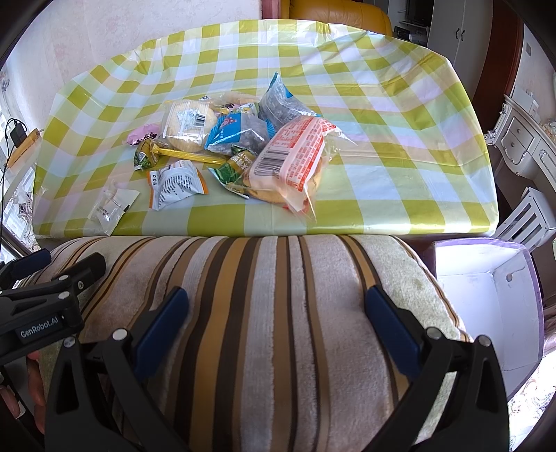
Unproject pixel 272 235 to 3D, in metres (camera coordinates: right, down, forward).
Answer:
(-0.004, 0.005, 0.193)

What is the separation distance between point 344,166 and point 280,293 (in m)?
0.18

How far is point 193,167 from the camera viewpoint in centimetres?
22.3

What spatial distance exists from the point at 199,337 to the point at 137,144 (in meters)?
0.34

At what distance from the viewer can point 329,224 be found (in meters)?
0.19

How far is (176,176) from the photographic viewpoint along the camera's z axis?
0.20 metres

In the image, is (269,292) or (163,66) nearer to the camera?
(269,292)

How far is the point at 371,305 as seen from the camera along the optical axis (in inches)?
3.74

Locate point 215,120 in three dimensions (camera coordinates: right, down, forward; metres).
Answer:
(-0.078, -0.138, 0.239)

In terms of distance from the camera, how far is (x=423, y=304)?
0.10 metres

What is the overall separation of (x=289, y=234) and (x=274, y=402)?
5.68 inches

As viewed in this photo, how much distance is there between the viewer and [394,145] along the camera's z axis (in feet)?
0.87

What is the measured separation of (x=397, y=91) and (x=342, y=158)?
285mm

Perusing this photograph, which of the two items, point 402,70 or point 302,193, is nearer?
point 302,193

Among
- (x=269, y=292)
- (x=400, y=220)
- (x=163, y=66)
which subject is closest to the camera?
(x=269, y=292)

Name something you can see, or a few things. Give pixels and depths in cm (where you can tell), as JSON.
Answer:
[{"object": "box", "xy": [493, 306]}, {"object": "snacks", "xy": [236, 146], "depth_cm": 21.5}]

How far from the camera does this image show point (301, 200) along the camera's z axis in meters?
0.17

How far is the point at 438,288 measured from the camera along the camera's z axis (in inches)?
4.54
